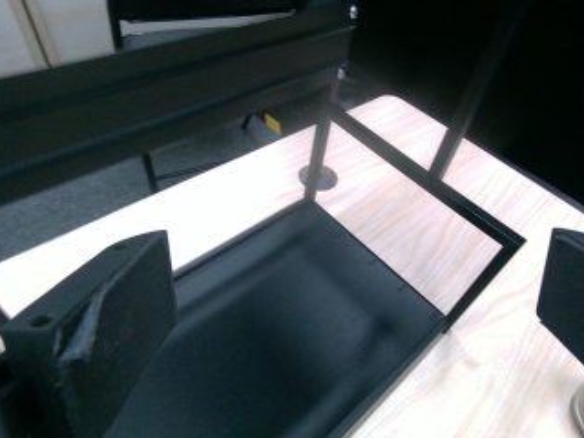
Prompt: Relative to the camera, is the spot at pixel (x=568, y=382) nearer than the spot at pixel (x=449, y=174)? Yes or no?
Response: Yes.

Prompt: Compare the depth of the spot at pixel (x=559, y=418) and the spot at pixel (x=409, y=218); which is closer to the camera?
Response: It's the spot at pixel (x=559, y=418).

Prompt: Give an estimate of the distance between the spot at pixel (x=384, y=300) and the spot at pixel (x=449, y=174). No need to be exact.
Response: My estimate is 23 centimeters.

Prompt: The spot at pixel (x=384, y=300): less than 50 centimeters from camera? Yes or no?
Response: Yes.

Prompt: What's the camera's distance to the spot at pixel (x=334, y=250)? No need to be exact.
Response: 39 centimeters.

Prompt: Find the real distance, not the image one, between the spot at pixel (x=559, y=418) and the spot at pixel (x=334, y=250). No need to be exact.
Response: I'd say 23 centimeters.

